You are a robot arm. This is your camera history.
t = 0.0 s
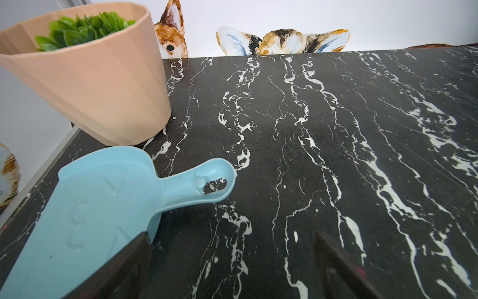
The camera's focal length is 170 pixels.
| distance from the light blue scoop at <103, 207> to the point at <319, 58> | 408mm |
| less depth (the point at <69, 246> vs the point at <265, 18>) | The point at <69, 246> |
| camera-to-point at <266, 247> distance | 141mm |
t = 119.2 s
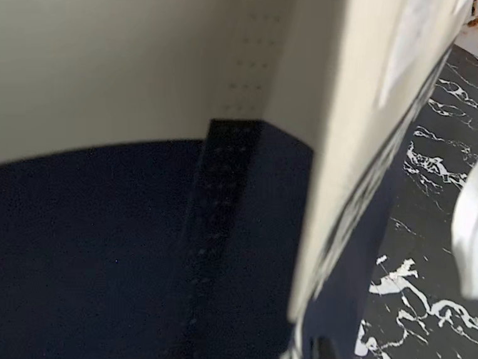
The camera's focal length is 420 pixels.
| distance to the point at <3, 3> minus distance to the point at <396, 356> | -201mm |
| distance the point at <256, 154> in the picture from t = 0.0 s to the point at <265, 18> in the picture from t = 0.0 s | 291mm |
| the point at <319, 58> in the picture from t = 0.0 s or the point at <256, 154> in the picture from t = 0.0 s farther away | The point at <319, 58> in the picture from t = 0.0 s |
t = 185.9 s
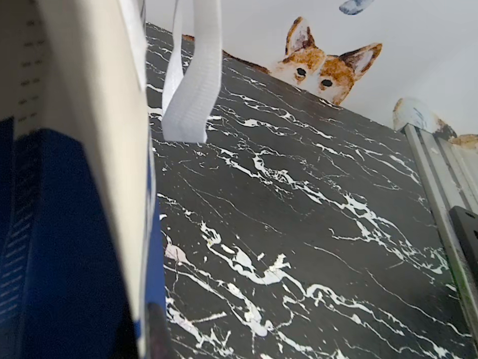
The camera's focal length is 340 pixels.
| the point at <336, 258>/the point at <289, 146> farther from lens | The point at <289, 146> |
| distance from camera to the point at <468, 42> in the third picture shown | 603mm |
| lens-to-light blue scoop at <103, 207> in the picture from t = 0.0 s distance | 161mm |
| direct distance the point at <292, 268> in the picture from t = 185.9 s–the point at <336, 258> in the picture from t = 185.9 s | 58mm |
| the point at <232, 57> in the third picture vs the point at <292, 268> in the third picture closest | The point at <292, 268> in the third picture |
